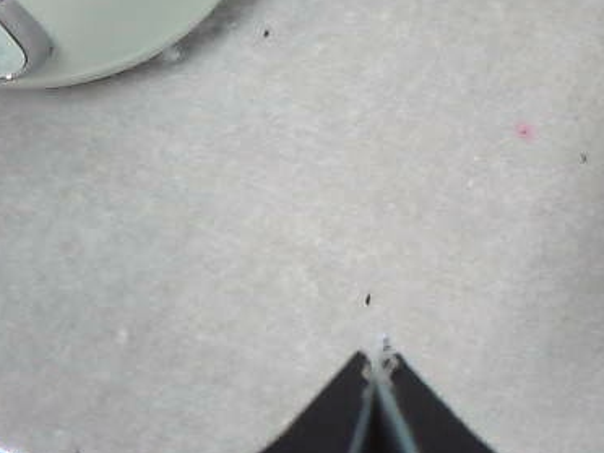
Relative to the camera, the surface at (57, 109) sits at a depth of 423 mm.
The camera depth at the surface at (237, 382) is 381 mm.
The actual distance between the surface at (586, 161) and the surface at (536, 111) is close to 41 mm.
